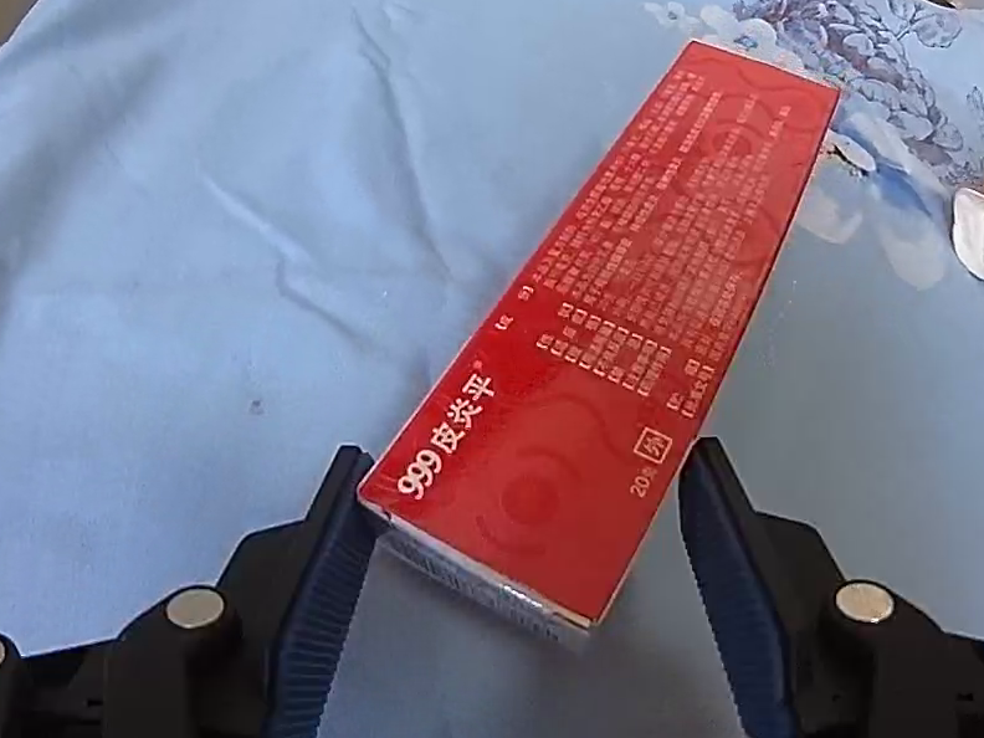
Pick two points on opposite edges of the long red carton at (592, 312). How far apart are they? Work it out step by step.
Actual size ≈ 3.8 cm
Edges: (518, 275), (721, 378)
Size in pixels = √((721 − 518)² + (378 − 275)²) = 228 px
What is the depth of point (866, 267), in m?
0.228
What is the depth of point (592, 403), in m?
0.117
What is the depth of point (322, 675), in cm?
8.1
